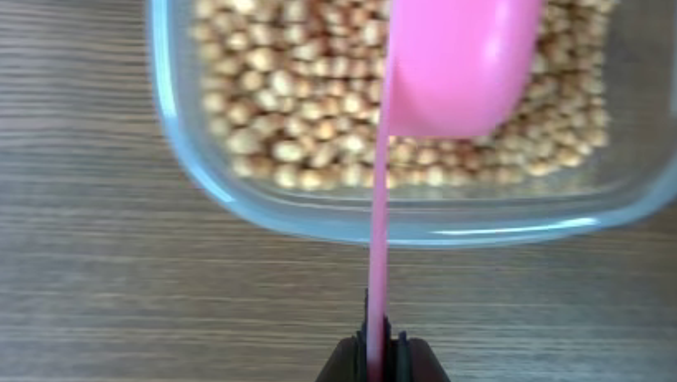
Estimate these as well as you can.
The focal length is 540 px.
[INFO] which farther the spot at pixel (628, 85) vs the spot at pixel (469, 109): spot at pixel (628, 85)
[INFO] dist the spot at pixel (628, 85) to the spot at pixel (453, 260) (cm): 9.6
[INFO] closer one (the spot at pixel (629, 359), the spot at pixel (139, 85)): spot at pixel (139, 85)
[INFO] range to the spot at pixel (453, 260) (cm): 22.4
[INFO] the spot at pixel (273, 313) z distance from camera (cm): 21.8
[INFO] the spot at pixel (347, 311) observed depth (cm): 22.1
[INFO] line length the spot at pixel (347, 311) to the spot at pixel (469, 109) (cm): 12.5
